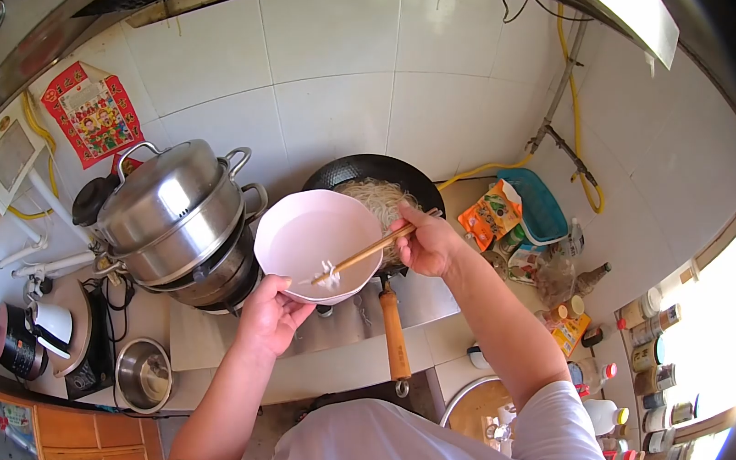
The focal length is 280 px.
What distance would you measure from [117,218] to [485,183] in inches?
44.95

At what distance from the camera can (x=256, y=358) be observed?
1.021 ft

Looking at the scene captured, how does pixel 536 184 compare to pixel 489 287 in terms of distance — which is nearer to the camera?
pixel 489 287

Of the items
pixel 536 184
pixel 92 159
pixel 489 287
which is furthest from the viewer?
pixel 536 184

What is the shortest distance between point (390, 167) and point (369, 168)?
5.8 cm

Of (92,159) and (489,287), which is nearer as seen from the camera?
(489,287)

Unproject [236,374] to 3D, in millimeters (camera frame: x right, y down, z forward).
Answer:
(-162, 181, 292)

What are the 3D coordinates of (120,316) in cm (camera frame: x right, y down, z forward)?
(-81.4, 27.5, 62.8)

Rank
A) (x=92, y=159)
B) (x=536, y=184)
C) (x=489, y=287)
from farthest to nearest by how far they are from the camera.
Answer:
(x=536, y=184), (x=92, y=159), (x=489, y=287)

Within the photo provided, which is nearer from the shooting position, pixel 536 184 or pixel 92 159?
pixel 92 159

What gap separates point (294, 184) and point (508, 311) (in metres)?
0.69

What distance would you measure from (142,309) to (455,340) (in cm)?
97.9

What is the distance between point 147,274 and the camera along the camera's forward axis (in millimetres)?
366

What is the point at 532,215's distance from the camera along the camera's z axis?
100.7 cm

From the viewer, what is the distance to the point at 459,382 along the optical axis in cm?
65.5

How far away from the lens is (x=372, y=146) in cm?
81.5

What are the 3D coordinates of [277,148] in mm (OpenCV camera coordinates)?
(-240, -225, 716)

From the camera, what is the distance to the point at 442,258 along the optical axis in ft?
1.31

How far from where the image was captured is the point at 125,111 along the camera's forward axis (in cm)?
44.8

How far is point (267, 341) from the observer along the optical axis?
0.33m

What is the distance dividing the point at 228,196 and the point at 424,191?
426mm

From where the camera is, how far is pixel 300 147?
74.2 cm

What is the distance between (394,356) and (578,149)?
82.6cm
